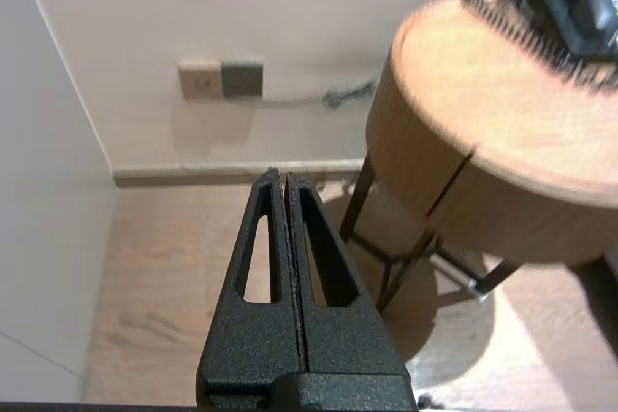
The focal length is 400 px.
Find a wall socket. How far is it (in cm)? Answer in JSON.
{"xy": [215, 80], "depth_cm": 83.4}
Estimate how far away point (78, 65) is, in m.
0.796
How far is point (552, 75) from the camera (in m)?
0.514
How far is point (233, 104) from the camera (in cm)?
90.1
